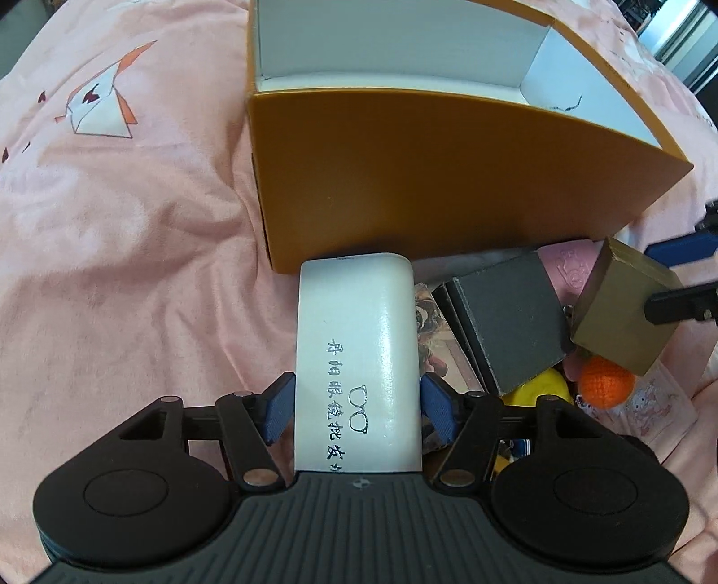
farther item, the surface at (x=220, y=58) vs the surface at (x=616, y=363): surface at (x=220, y=58)
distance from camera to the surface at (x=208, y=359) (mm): 146
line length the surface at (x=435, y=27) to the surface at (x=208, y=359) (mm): 332
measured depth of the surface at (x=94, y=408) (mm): 96
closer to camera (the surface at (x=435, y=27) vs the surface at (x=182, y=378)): surface at (x=182, y=378)
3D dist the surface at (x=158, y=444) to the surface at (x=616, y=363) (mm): 233
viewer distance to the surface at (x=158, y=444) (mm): 64
